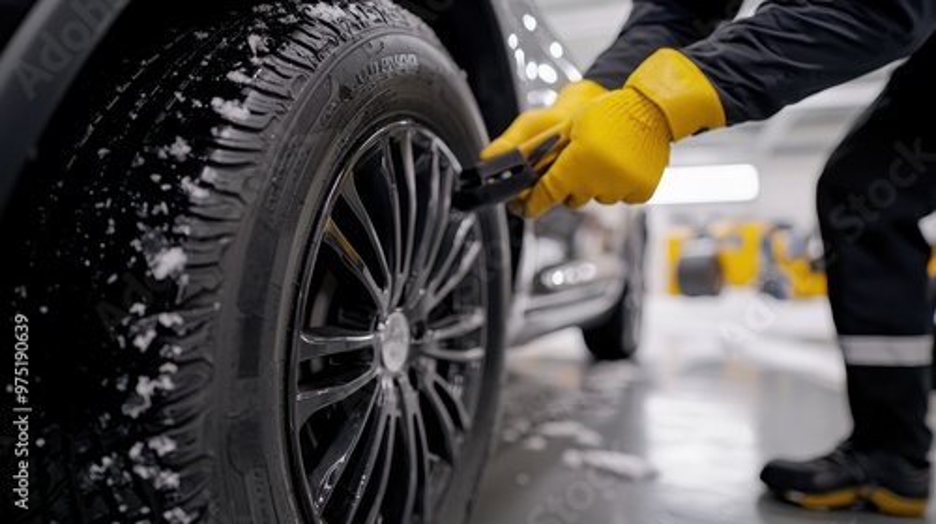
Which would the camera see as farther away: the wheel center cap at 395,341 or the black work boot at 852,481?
The black work boot is deeper.
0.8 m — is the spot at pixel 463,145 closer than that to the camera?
nope
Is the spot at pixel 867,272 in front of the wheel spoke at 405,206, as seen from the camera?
nope
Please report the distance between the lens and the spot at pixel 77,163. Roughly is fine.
Roughly 0.83 m from the viewpoint.
